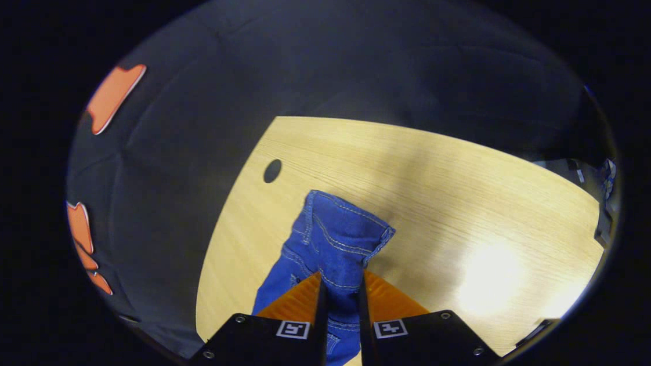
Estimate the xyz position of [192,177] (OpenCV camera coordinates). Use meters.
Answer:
(-0.276, -0.017, 0.315)

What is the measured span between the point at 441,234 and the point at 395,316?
0.412ft

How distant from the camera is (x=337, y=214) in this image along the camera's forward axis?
163 millimetres

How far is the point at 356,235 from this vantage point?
14.5cm

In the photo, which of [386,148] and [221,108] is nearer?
[386,148]

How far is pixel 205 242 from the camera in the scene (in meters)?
0.38

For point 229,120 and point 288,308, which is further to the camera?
point 229,120

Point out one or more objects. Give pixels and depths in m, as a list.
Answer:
- wooden table [430, 172]: 0.192 m
- blue jeans [337, 242]: 0.146 m

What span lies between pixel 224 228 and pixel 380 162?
0.38 meters

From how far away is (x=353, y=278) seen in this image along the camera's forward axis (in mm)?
119

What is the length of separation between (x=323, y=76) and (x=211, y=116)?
0.31m

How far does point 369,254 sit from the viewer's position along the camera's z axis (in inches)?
5.21

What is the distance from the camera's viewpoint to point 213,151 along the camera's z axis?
1.095 ft

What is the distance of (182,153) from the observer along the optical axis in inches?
11.01

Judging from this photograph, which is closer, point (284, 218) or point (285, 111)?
point (284, 218)

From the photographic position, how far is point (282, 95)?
1.298 ft

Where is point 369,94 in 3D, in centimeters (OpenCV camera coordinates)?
(12.4, -30.1, 48.3)

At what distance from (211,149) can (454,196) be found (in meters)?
0.42
